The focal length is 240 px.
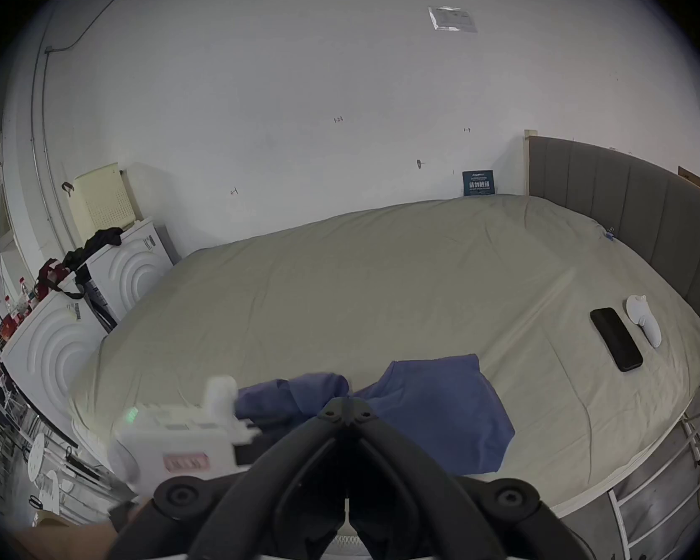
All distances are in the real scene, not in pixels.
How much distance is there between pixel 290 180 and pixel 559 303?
119.7 centimetres

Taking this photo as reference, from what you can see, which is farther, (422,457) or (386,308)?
(386,308)

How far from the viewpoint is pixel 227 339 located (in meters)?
0.49

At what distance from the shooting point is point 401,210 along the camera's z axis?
3.290 ft

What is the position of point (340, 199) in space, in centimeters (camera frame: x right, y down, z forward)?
(-4.9, -41.3, 117.4)

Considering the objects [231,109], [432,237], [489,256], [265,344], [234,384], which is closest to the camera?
[234,384]

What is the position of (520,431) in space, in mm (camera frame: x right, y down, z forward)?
(218, 188, 208)

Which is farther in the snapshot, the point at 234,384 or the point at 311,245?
the point at 311,245

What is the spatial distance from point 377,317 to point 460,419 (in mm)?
271

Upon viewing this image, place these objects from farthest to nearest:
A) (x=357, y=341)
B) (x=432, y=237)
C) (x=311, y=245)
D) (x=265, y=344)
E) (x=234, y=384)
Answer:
1. (x=311, y=245)
2. (x=432, y=237)
3. (x=265, y=344)
4. (x=357, y=341)
5. (x=234, y=384)

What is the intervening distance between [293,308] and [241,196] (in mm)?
954

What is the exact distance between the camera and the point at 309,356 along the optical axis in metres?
0.40

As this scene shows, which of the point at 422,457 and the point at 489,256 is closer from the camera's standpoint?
the point at 422,457

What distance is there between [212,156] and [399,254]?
1.15 metres

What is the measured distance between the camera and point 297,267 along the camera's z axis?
720mm

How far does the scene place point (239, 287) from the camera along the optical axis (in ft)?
2.27

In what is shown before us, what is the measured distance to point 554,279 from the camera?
1.333 ft

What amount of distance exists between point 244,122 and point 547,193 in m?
1.49

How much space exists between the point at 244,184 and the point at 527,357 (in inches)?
53.64

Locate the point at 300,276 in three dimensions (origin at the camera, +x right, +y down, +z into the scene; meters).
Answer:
(-0.139, -0.011, 0.664)

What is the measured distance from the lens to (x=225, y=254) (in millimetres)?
1032

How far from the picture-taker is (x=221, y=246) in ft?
3.87

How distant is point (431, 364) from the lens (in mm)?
269
